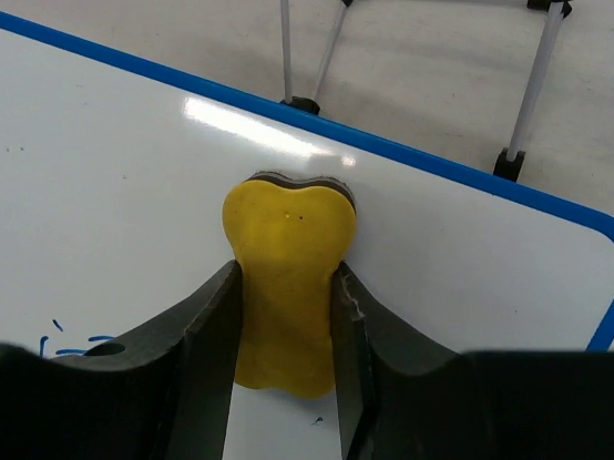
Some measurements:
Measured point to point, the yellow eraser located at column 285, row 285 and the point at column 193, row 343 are 5cm apart.
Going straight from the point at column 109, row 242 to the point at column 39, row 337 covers 6cm.
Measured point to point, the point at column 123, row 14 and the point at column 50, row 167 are 35cm apart.
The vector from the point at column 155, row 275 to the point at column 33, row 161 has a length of 6cm.
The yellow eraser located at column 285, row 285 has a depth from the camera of 13cm.
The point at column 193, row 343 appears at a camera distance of 8cm.
